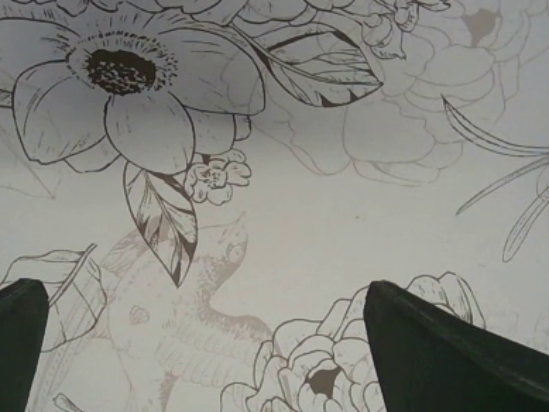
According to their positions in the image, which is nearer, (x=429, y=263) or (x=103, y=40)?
(x=103, y=40)

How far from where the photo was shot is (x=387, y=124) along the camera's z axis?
214mm

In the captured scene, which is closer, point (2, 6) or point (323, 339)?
point (2, 6)

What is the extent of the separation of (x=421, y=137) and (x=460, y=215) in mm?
39

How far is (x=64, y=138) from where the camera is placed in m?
0.186

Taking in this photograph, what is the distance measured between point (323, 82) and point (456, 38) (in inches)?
2.01

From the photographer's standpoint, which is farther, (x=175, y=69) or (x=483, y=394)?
(x=175, y=69)

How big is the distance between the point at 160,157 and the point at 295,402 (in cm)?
12.5

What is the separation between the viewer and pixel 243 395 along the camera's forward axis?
23.6 centimetres

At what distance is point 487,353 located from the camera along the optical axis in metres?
0.095

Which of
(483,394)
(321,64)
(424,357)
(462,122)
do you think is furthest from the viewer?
(462,122)

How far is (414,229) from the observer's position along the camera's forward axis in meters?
0.230

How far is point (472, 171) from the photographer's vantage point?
0.228 meters

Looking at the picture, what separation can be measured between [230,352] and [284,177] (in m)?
0.077

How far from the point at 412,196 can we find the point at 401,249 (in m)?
0.022

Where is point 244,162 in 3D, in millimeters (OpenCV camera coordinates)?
(-11, -16, 205)

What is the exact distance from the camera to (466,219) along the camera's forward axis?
0.770ft

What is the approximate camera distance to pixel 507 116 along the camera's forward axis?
8.84 inches

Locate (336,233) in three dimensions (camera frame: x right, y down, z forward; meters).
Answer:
(0.024, 0.011, 0.223)

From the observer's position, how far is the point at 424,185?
8.87 inches

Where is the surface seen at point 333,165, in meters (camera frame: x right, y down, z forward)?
(0.022, -0.015, 0.214)

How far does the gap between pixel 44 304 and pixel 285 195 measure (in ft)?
0.328

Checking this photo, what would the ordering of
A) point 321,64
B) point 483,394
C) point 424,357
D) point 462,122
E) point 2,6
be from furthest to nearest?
1. point 462,122
2. point 321,64
3. point 2,6
4. point 424,357
5. point 483,394
